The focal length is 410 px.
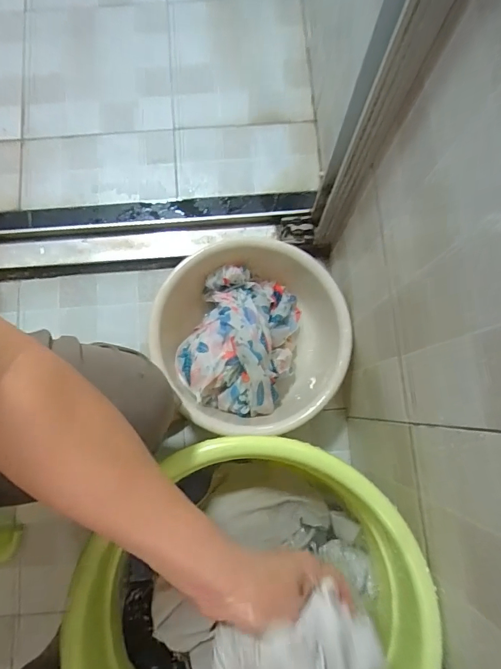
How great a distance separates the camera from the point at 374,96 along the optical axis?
1.321ft

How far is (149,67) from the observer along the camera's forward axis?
35.24 inches

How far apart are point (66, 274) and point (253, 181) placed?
1.371ft

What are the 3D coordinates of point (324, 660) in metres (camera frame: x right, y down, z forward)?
(0.049, 0.217, 0.270)

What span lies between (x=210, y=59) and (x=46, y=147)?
46.6 cm

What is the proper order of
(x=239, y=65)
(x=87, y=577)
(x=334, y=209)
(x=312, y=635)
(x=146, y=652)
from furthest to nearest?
1. (x=239, y=65)
2. (x=334, y=209)
3. (x=146, y=652)
4. (x=87, y=577)
5. (x=312, y=635)

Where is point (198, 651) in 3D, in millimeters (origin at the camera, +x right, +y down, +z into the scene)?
(-58, 349, 449)

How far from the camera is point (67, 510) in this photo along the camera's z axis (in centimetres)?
28.1

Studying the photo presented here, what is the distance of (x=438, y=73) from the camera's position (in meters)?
0.342

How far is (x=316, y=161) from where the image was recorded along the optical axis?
82.4 cm

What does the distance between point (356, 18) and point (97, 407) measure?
0.954 m

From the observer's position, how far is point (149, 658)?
45.7 centimetres

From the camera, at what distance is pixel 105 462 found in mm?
276

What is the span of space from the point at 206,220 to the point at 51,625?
745 mm

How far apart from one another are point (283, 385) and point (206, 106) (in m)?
0.579

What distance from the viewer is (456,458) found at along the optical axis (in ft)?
1.180

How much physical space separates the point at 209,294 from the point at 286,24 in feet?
2.175

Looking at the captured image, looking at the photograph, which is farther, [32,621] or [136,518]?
[32,621]

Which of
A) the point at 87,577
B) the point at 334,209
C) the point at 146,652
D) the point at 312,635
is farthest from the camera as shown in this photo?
the point at 334,209

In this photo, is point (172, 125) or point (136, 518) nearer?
point (136, 518)

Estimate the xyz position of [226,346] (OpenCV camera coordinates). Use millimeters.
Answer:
(-38, 19, 652)

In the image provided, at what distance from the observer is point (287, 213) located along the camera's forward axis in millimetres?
749

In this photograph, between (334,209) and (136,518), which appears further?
(334,209)
